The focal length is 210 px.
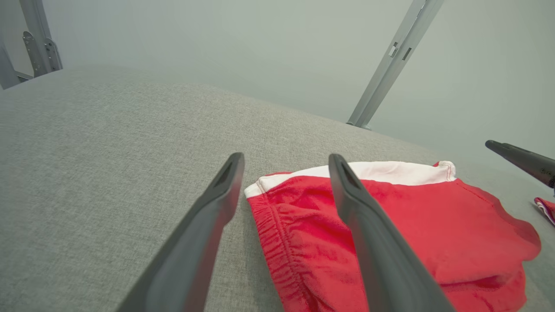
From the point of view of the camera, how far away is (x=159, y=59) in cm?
62.6

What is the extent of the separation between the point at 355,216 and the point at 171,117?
251 mm

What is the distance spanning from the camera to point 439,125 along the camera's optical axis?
70.6 cm

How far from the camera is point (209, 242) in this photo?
0.221ft

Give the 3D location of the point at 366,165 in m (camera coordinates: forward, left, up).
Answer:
(0.269, -0.114, -0.021)

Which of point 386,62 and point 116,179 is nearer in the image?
point 116,179

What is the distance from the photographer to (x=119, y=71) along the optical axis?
333mm

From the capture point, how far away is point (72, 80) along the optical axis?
280 millimetres

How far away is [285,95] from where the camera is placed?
67.3 centimetres

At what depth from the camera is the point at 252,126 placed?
11.44 inches

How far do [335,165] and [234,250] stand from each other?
0.364ft

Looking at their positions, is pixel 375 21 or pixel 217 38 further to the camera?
pixel 217 38

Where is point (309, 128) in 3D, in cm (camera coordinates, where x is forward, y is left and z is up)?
(33.3, -5.1, 3.2)

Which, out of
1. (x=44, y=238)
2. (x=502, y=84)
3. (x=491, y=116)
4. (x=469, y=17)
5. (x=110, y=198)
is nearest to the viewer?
(x=44, y=238)

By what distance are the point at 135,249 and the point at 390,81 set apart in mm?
712

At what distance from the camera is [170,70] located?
64.4 cm

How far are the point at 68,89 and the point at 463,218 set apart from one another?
1.718 ft

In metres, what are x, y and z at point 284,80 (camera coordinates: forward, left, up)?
(0.644, -0.022, 0.210)

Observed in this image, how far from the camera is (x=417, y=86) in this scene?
63.4 centimetres

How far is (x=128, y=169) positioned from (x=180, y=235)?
0.164 metres

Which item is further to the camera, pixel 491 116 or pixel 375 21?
pixel 491 116

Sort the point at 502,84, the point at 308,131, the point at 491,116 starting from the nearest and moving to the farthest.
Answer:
the point at 308,131
the point at 502,84
the point at 491,116

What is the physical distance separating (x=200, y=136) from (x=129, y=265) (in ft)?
0.474
